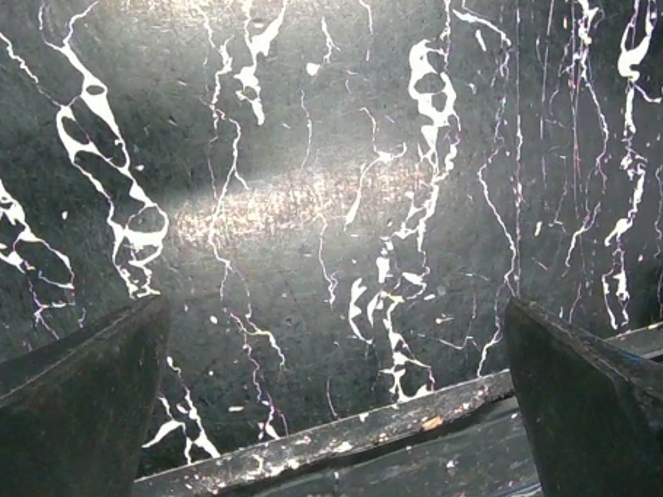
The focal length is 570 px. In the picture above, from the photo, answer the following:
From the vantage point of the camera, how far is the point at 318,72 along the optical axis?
272mm

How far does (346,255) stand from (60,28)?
168 mm

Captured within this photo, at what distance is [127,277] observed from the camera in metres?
0.274

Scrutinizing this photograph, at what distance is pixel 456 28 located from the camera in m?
0.286

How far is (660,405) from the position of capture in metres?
0.080

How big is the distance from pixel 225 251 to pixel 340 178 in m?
0.068

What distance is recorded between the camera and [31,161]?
24.7cm

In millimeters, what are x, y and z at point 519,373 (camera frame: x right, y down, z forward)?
(46, 31, 139)

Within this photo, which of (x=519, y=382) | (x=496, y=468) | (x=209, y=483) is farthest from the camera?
(x=496, y=468)

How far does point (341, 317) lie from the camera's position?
31.4 centimetres

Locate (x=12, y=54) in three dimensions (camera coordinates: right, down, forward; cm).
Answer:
(-13.1, -8.0, 23.4)

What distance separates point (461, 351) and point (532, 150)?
126 millimetres

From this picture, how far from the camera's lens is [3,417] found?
0.261 ft

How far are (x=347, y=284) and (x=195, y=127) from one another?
11.3 centimetres

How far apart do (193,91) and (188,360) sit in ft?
0.441

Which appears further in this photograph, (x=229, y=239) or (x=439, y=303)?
(x=439, y=303)

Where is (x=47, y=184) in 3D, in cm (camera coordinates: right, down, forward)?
(-12.5, -2.8, 25.2)

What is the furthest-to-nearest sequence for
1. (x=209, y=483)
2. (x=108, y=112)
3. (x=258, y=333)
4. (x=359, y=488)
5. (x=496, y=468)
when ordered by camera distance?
(x=496, y=468) → (x=359, y=488) → (x=209, y=483) → (x=258, y=333) → (x=108, y=112)

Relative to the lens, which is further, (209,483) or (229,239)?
(209,483)

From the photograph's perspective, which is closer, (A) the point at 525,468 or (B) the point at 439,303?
(B) the point at 439,303

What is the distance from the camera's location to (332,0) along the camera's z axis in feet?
0.866

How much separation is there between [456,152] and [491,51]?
2.15 inches

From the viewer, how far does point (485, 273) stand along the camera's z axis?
13.13 inches
